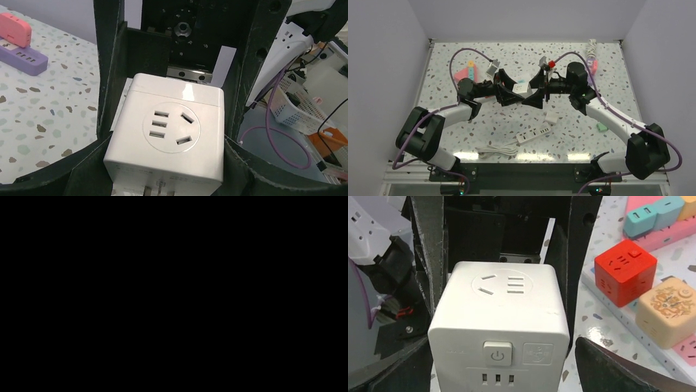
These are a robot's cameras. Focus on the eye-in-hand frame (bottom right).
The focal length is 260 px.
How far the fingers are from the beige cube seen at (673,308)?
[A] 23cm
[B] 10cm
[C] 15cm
A
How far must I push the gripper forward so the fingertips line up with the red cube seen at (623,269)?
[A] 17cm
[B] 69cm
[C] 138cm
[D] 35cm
A
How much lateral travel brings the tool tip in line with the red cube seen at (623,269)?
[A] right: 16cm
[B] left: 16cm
A
